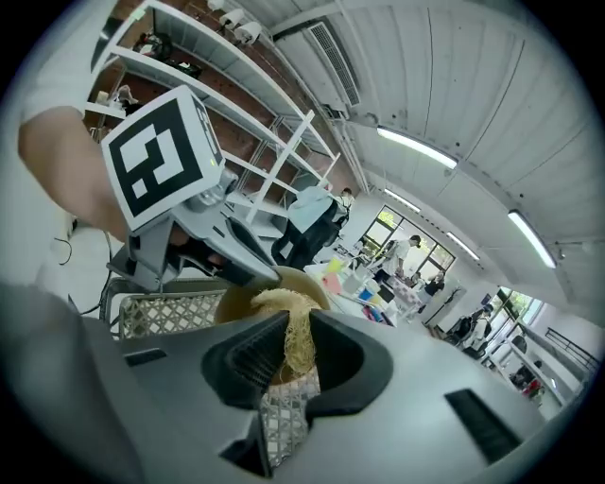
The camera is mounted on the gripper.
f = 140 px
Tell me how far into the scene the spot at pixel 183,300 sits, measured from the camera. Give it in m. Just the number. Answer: 0.336
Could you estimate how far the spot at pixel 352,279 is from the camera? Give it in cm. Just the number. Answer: 72.8
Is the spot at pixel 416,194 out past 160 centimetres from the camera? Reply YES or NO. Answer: YES.
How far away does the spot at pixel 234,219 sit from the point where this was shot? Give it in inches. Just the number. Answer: 5.7
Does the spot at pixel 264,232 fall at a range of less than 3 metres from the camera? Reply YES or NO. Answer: YES.
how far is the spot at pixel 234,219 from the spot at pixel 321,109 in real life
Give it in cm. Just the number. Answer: 291.7
